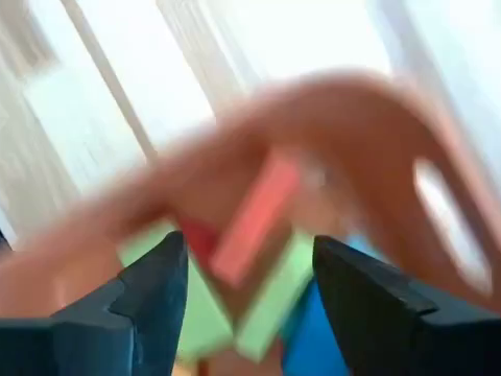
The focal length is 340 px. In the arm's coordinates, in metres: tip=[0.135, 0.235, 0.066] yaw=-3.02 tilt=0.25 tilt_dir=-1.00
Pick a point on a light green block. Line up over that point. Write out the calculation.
Light green block: at (289, 277)
Spot straight below the gripper: (255, 210)
Error right in the picture ~ 0.017 m
Error up in the picture ~ -0.029 m
Picture right, in the arm's axes = (cos(yaw), sin(yaw)) = (cos(-3.02), sin(-3.02)) = (-0.993, -0.121)
Picture up, in the arm's axes = (-sin(yaw), cos(yaw)) = (0.121, -0.993)
Move = error right * picture right + error up * picture up = 0.017 * (-0.993, -0.121) + (-0.029) * (0.121, -0.993) = (-0.020, 0.027) m
Goal = tip + move = (0.135, 0.235) + (-0.020, 0.027) = (0.115, 0.262) m
Length of the move = sqrt((-0.020)**2 + 0.027**2) = 0.034 m
Lined up before the move (within 0.02 m)? 0.034 >= 0.02, so no
